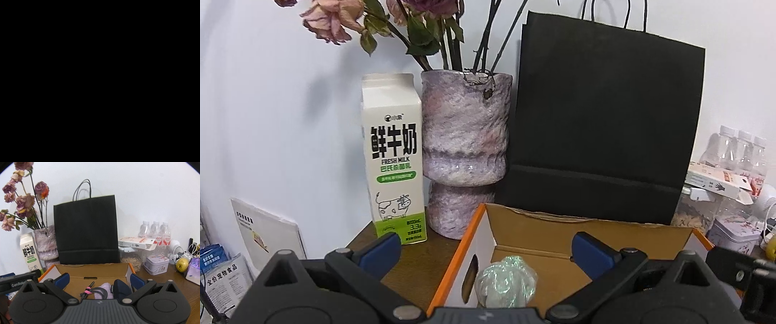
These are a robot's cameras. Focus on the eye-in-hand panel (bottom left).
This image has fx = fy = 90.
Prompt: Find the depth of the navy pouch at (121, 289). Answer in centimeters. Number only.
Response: 23.9

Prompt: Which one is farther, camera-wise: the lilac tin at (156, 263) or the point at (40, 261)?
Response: point at (40, 261)

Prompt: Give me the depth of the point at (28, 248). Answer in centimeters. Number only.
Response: 33.3

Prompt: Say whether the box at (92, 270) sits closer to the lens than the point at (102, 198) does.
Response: nope

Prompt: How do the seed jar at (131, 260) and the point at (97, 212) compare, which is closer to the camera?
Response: point at (97, 212)

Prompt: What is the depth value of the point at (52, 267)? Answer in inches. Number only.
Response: 14.2

